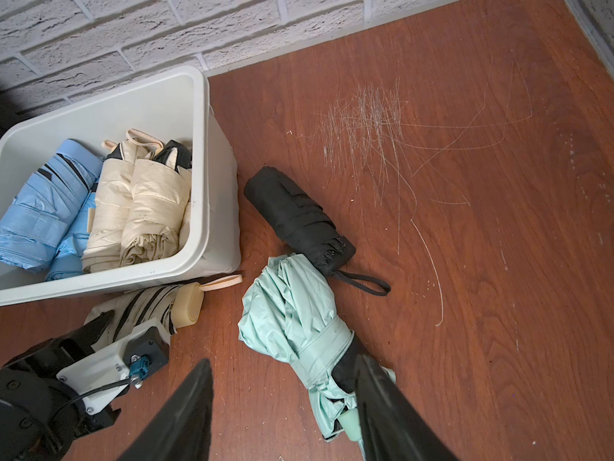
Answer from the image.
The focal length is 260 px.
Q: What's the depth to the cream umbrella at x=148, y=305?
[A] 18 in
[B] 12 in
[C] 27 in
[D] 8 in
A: [B] 12 in
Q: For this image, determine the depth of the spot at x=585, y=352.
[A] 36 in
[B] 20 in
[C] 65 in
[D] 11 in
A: [D] 11 in
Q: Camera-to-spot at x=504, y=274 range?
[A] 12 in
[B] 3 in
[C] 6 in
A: [A] 12 in
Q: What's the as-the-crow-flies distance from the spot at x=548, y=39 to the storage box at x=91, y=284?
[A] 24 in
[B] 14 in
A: [A] 24 in
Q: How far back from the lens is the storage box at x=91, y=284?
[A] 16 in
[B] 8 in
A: [B] 8 in
